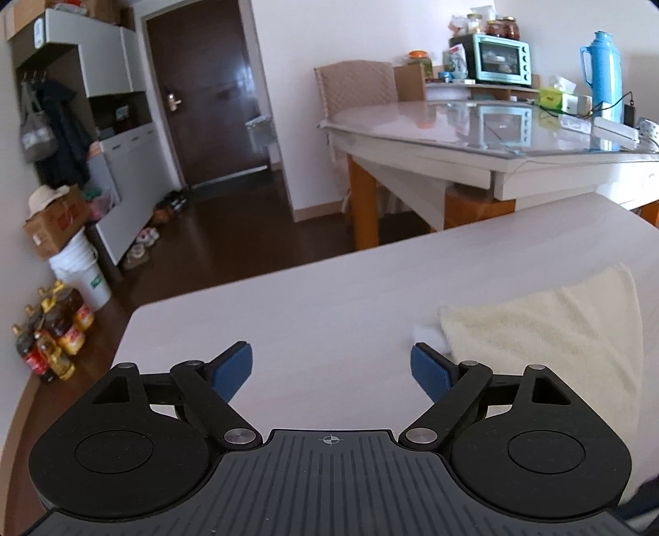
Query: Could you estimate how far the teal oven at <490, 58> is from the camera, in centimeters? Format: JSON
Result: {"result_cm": 127.5}
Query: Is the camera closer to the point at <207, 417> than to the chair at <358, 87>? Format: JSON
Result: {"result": true}
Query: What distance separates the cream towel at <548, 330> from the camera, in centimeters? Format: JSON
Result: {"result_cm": 21.0}
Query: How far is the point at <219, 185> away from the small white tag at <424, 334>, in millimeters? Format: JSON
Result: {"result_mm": 3215}
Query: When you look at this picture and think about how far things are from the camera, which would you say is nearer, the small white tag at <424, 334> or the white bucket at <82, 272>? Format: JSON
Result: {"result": "small white tag"}
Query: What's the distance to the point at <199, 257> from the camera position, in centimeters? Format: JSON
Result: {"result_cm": 182.1}
